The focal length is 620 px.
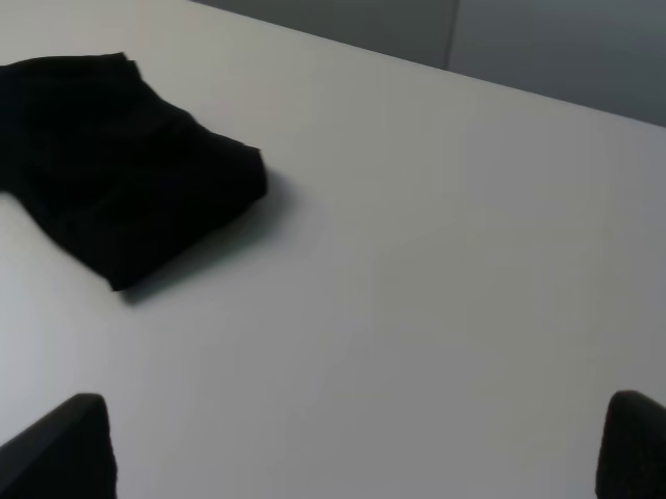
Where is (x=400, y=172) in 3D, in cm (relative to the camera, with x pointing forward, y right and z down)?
(57.1, 6.3, -7.5)

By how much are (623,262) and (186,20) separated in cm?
56.2

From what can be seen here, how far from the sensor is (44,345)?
448 millimetres

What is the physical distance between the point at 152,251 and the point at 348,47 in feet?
1.208

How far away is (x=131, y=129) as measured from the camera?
526 millimetres

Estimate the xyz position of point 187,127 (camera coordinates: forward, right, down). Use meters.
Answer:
(0.533, -0.121, -0.107)

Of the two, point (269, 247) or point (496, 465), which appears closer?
point (496, 465)

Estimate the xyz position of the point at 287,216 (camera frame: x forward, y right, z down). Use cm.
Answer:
(53.3, -3.7, -3.2)

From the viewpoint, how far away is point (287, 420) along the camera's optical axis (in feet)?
1.334

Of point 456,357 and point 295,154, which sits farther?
point 295,154

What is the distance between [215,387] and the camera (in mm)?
424

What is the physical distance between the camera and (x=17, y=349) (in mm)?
446

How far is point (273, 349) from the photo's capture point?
0.443 m

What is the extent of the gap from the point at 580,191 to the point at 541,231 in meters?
0.065

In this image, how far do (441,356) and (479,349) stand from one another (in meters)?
0.027

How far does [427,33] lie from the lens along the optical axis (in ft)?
2.635

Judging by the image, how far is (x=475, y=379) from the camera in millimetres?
426

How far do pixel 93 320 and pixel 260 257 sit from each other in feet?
0.435

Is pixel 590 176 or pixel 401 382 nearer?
pixel 401 382

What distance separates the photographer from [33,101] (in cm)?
52.0

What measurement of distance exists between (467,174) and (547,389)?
220mm
